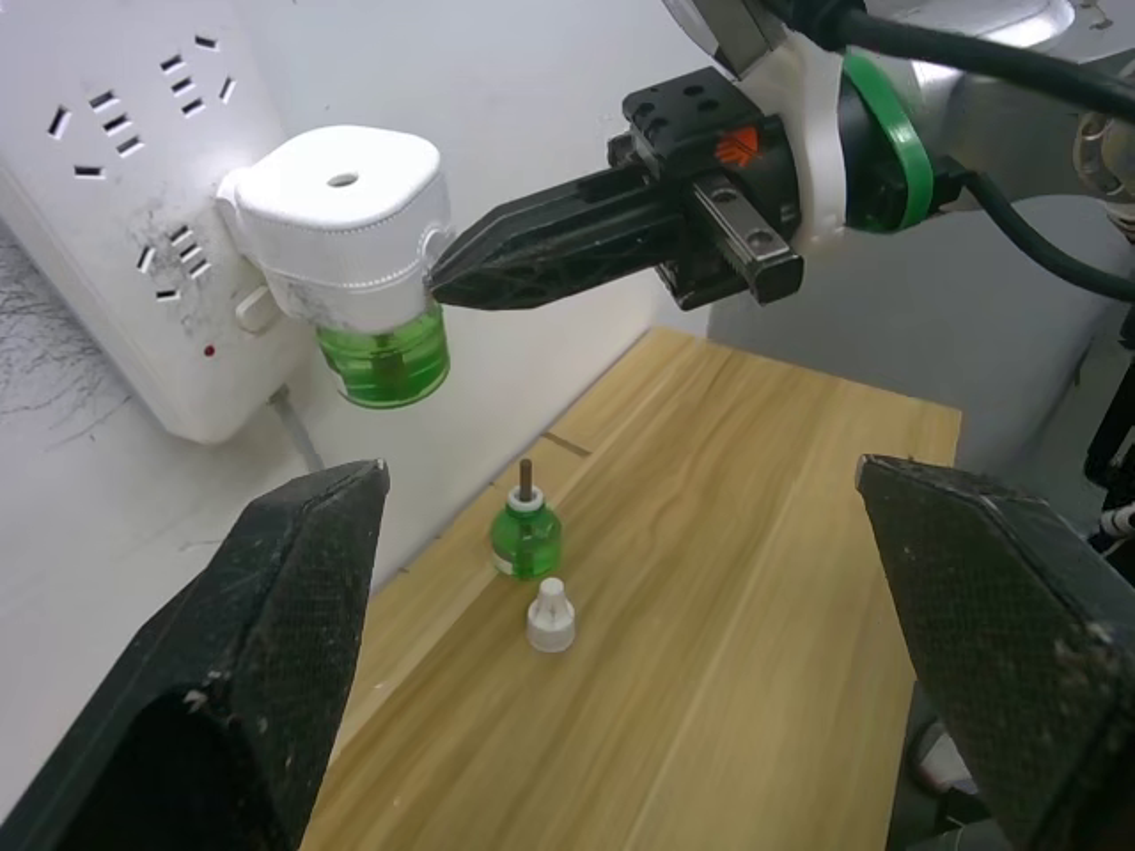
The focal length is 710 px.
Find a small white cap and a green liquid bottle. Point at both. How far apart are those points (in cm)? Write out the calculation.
Small white cap: at (552, 616), depth ≈ 38.2 cm
Green liquid bottle: at (387, 355), depth ≈ 22.7 cm
Offset in the image plane ≈ 13.6 cm
Depth offset = 38.2 − 22.7 = 15.5 cm
Straight-line distance = √(offset in the image plane² + depth offset²) = √(13.6² + 15.5²) = 20.6 cm
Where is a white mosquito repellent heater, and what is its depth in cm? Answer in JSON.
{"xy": [337, 204], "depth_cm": 19.7}
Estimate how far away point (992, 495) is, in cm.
7.8
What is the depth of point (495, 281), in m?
0.205
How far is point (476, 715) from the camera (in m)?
0.363
